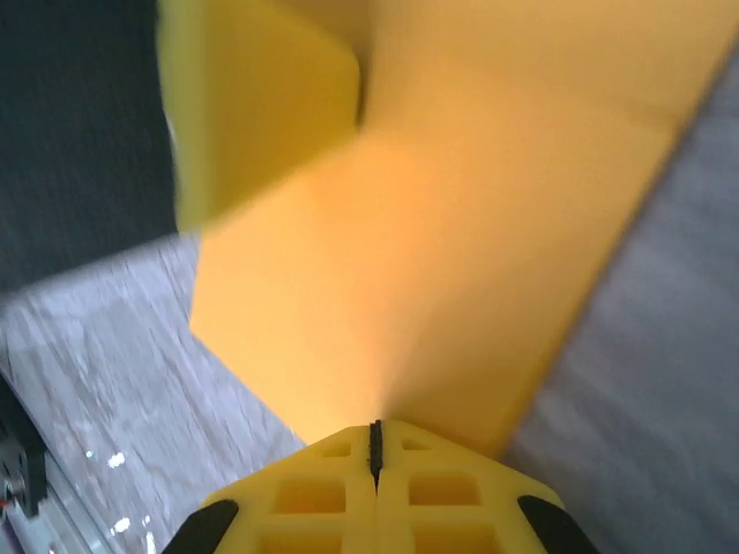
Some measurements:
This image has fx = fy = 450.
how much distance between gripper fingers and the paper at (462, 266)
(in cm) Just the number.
4.3
